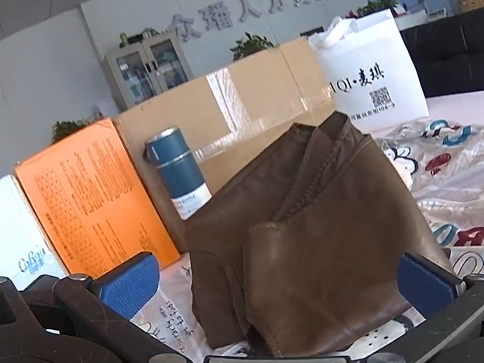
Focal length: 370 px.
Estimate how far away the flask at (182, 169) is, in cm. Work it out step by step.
True size ≈ 6.5 cm
Edge pixels: (161, 181), (196, 163)
Size in the image = √((196 - 161)² + (181 - 163)²) = 39 px
Distance = focal length × true size / size in the image = 370 × 6.5 / 39 = 61.7 cm
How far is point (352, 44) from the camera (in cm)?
78.4
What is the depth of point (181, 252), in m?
0.67
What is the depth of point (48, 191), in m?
0.55
